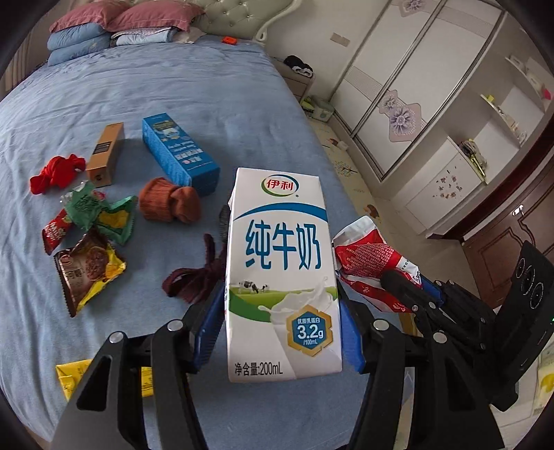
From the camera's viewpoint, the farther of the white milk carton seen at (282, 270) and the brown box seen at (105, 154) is the brown box.
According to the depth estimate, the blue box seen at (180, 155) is 24.3 centimeters from the camera.
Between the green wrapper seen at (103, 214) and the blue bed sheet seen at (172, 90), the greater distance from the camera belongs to the blue bed sheet.
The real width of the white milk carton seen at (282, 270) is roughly 5.1 centimeters.
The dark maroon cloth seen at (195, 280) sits 19.3 centimeters from the camera.
